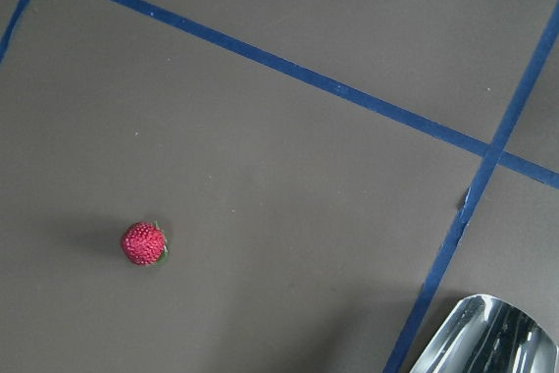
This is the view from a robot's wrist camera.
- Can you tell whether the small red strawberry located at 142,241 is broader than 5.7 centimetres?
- No
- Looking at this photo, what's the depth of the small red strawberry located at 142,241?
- 12.9 inches or so.
